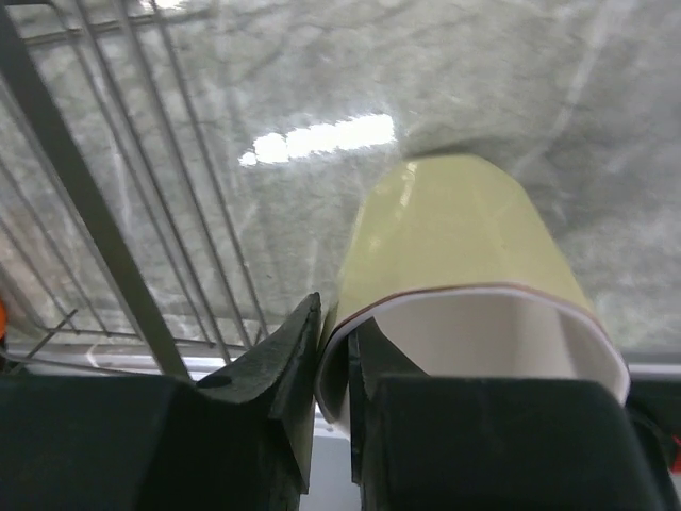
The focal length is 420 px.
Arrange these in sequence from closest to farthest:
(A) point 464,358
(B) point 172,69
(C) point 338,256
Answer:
(A) point 464,358 → (B) point 172,69 → (C) point 338,256

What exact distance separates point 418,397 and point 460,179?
13.5cm

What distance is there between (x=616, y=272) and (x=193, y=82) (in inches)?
9.08

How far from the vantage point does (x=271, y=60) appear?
19.1cm

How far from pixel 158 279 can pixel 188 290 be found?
0.078ft

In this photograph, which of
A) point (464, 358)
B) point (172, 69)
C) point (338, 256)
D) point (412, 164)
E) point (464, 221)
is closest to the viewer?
point (464, 221)

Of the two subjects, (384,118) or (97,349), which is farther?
(97,349)

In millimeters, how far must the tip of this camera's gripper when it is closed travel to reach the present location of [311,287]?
114

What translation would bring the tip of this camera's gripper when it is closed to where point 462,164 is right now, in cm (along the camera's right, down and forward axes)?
(5.2, -5.5, 2.3)

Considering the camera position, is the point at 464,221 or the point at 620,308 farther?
the point at 620,308

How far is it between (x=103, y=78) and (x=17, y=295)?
0.241 metres

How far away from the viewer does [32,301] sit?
0.353 metres

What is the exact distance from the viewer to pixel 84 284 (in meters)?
0.322

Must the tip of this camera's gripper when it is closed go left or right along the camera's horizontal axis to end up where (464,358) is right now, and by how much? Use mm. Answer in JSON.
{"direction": "right", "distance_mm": 50}

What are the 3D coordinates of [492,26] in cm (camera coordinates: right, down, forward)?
(5.6, -8.9, 16.2)

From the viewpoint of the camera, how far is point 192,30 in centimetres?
19.3

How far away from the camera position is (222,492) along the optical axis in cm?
5.2

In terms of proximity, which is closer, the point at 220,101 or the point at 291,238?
the point at 220,101

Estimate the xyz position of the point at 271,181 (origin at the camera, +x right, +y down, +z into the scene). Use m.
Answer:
(-0.042, -0.039, 0.227)

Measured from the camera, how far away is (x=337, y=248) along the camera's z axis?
240 millimetres

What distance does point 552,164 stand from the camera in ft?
0.606

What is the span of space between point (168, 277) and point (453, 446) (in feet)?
0.962

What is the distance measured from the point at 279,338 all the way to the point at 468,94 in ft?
0.446

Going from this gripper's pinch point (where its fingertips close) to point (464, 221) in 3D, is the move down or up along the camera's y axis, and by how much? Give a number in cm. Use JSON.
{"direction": "up", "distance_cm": 2.8}

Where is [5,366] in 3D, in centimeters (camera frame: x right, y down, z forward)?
(-34.2, 11.3, 41.2)

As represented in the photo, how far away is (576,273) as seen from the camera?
0.211m

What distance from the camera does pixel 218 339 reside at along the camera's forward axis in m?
0.315
